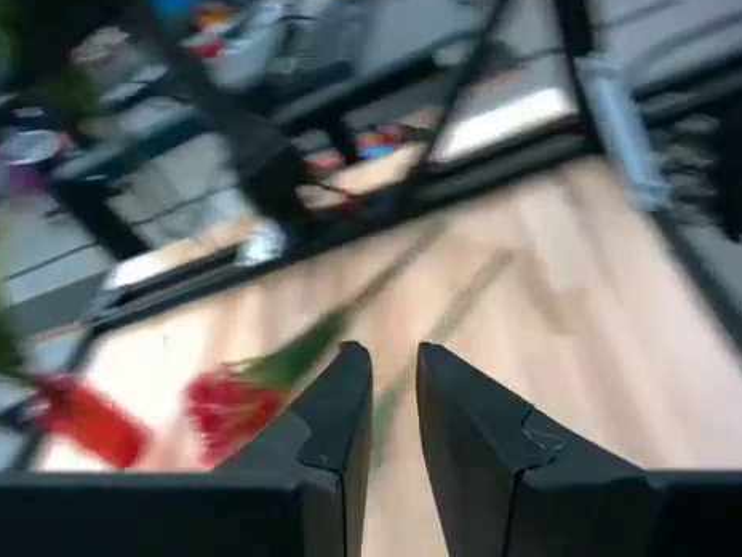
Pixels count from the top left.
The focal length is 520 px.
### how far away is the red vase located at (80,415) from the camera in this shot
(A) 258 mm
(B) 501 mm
B

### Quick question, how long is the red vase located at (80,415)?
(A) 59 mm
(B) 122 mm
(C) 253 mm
B

